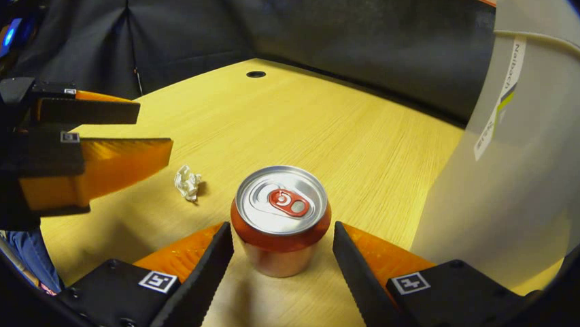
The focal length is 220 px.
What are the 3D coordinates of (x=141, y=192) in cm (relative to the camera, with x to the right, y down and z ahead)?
(-19.5, 5.0, 23.9)

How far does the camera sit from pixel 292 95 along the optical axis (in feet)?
1.433

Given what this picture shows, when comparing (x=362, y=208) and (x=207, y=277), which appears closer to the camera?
(x=207, y=277)

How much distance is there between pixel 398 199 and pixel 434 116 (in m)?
0.307

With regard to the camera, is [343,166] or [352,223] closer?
[352,223]

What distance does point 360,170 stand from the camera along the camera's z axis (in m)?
0.288

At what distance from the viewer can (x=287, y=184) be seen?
136 mm

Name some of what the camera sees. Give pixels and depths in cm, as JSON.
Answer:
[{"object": "upright pop can", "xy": [281, 219], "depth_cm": 12.1}]

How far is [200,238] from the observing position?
0.124 metres

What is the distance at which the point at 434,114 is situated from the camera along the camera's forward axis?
417 mm

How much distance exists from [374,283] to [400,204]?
0.192 meters

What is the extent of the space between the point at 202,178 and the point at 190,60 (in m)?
0.530

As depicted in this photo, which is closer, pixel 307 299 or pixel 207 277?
pixel 207 277

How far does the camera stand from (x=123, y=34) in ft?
1.264

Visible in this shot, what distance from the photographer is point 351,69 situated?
45.7cm

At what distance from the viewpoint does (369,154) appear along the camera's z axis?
12.33 inches

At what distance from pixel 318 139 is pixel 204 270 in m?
0.275

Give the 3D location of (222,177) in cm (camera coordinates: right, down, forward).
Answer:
(-8.5, 2.1, 26.9)
